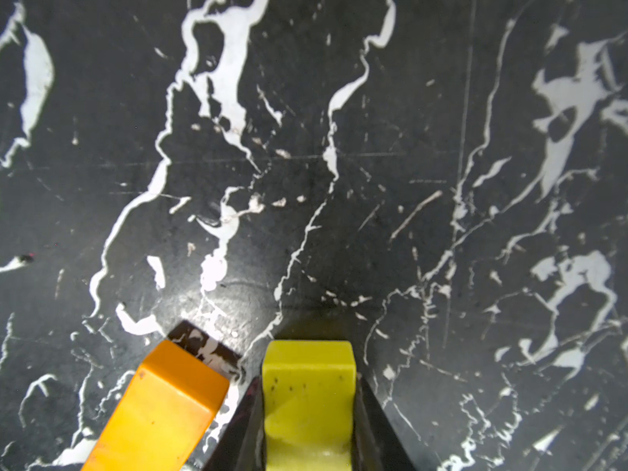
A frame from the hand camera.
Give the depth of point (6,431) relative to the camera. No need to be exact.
approx. 4 in
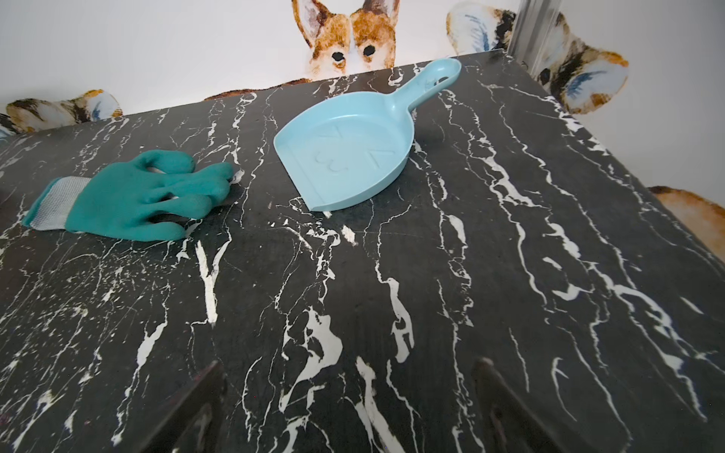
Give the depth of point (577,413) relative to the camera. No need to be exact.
approx. 5 in
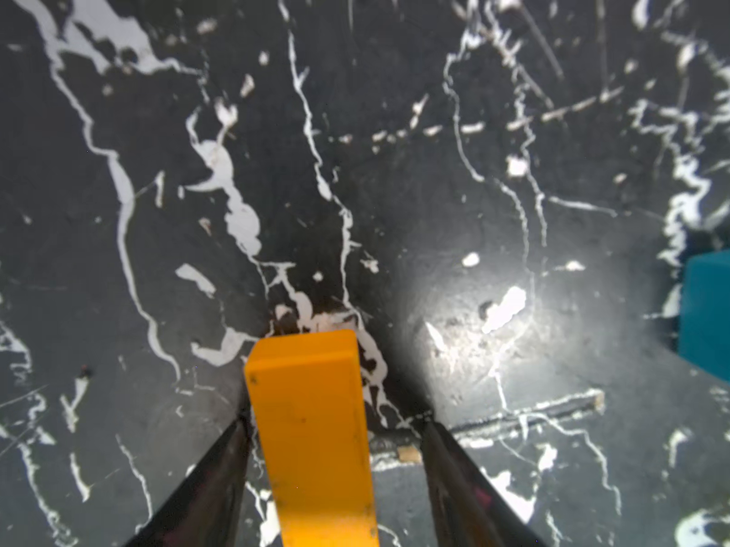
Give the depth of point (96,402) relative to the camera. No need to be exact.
approx. 3 in
